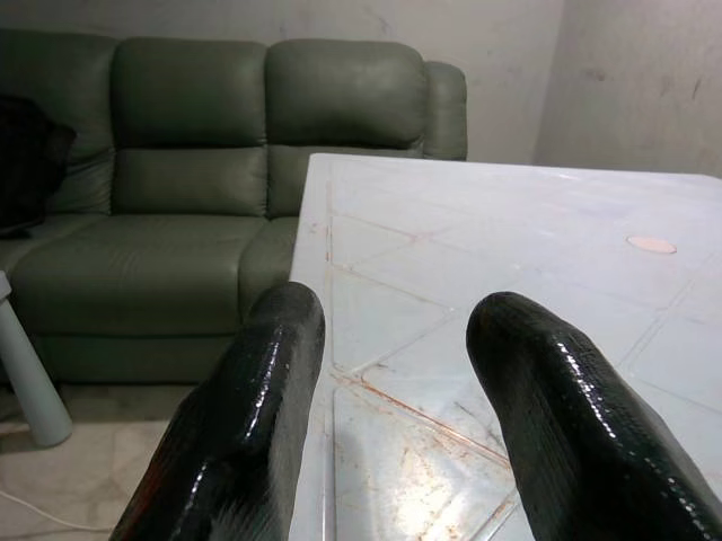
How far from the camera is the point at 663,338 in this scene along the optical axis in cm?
32.3

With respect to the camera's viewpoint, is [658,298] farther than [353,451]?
Yes

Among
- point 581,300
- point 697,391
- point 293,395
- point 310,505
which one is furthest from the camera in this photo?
point 581,300

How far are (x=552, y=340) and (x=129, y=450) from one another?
120.3 cm

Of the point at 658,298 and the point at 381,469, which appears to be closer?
the point at 381,469

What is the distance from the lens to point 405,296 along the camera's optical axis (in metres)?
0.36

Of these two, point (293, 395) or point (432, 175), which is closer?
point (293, 395)

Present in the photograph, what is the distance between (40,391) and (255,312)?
1168mm

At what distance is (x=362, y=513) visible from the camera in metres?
0.19

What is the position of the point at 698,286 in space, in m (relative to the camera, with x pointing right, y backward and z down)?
(0.299, -0.407, 0.018)

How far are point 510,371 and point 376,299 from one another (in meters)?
0.27

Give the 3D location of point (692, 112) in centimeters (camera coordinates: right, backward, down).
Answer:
(75.1, -104.8, -35.5)

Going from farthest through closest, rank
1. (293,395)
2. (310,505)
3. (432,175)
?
(432,175) → (310,505) → (293,395)

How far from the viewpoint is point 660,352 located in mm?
308

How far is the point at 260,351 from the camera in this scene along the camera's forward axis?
0.229 ft

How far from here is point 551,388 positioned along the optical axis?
6.8cm

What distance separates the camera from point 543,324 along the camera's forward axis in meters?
0.08

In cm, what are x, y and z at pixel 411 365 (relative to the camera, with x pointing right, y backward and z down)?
(2.9, -28.2, 6.1)

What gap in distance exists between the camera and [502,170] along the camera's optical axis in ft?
2.81

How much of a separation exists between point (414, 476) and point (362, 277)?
0.20 m

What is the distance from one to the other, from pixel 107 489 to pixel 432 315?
0.96 meters

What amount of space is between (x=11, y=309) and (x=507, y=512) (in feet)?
3.51

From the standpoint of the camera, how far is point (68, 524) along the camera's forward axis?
0.89m
